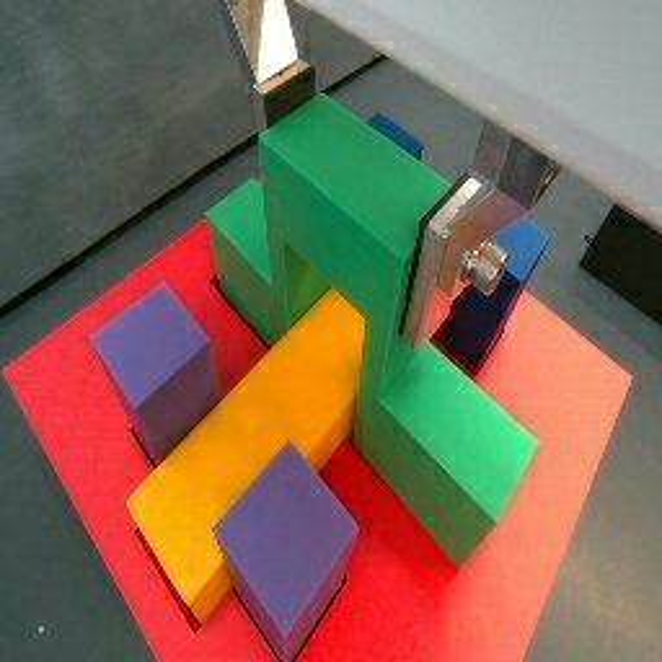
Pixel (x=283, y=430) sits 15.7 centimetres from the camera.
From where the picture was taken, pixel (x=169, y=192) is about 34.3 centimetres away.
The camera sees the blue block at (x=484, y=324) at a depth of 18.9 centimetres.
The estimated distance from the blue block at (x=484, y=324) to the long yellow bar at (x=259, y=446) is 11.1 centimetres.
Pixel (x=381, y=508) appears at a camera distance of 17.6 centimetres.
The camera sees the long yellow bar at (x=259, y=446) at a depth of 15.3 centimetres.
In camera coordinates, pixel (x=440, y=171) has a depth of 38.1 centimetres.
